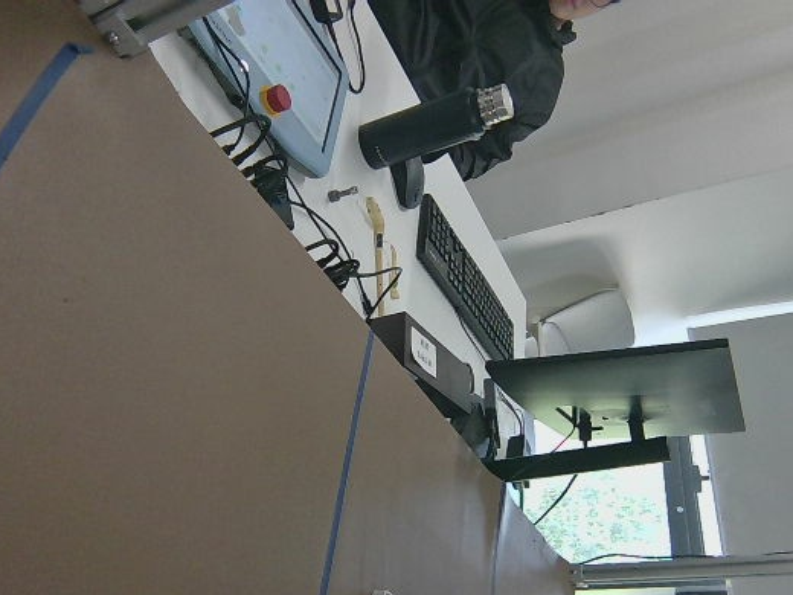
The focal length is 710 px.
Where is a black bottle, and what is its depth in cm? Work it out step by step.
Position in the image: (435, 125)
Opposite edges: (361, 150), (512, 100)
Size in the image = √((512 - 361)² + (150 - 100)²) = 159 px
Real size ≈ 23.2 cm
Distance from the camera = focal length · real size / size in the image = 710 · 23.2 / 159 = 103.6 cm
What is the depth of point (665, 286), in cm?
248.6
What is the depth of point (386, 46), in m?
1.238
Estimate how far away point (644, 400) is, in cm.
108.3
